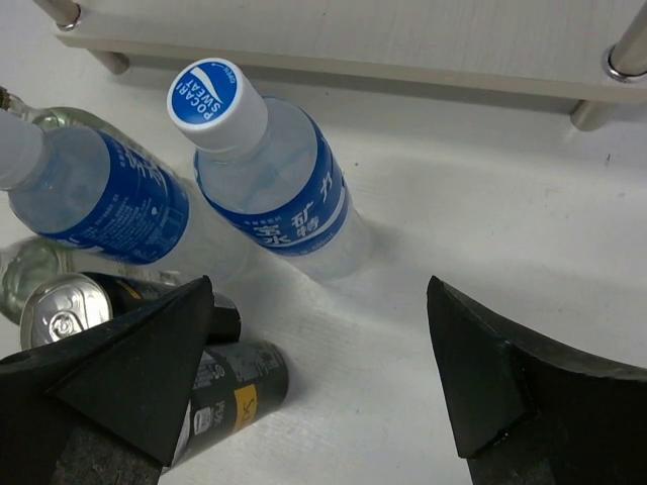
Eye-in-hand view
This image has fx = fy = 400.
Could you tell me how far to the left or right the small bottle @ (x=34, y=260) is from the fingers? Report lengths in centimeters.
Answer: Left 16.3 centimeters
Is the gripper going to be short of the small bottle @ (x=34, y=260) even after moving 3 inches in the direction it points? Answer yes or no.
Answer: No
